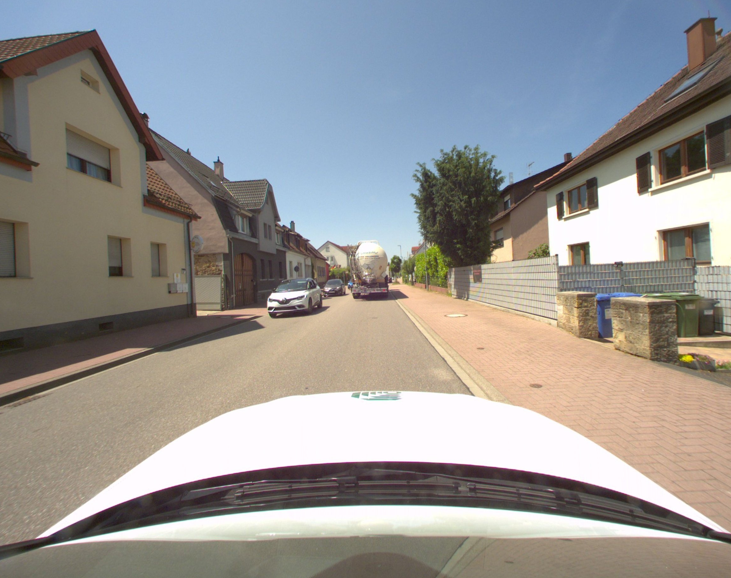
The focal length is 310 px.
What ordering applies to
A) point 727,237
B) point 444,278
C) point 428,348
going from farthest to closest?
point 444,278
point 727,237
point 428,348

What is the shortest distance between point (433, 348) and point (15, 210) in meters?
10.2

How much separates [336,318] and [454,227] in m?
7.70

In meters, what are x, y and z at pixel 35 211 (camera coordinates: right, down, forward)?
(-8.28, -1.94, 7.83)

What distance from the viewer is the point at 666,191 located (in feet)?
31.9

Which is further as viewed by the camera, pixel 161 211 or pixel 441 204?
pixel 441 204

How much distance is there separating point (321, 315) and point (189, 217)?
753cm

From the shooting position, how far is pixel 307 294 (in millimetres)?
13908

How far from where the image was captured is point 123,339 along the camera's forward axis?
29.0ft

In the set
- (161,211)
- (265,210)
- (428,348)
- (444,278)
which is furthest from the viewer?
(265,210)

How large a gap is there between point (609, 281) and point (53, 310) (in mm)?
14790

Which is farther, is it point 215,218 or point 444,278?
point 444,278

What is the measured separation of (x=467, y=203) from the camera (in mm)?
13703

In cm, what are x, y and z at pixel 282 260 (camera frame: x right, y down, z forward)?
(-770, -272, 2895)

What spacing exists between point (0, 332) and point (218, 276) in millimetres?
11094

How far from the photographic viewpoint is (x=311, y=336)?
26.8ft

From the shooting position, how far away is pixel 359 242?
19.9m

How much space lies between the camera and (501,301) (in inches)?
447

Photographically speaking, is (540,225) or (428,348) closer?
(428,348)

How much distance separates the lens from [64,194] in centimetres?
854

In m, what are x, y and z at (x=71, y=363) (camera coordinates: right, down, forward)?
(-5.86, 1.45, 6.35)

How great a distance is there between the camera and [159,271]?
498 inches

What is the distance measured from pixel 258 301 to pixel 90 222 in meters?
13.6
